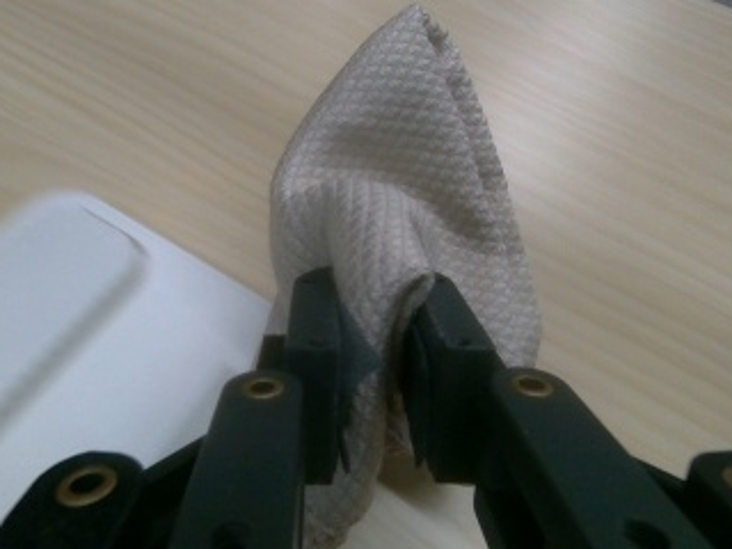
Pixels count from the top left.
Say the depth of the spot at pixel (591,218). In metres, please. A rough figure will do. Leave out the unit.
0.21
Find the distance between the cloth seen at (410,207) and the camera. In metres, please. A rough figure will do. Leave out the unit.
0.10
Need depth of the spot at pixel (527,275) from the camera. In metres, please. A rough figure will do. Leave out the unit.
0.12
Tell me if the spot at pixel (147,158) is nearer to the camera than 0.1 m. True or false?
False
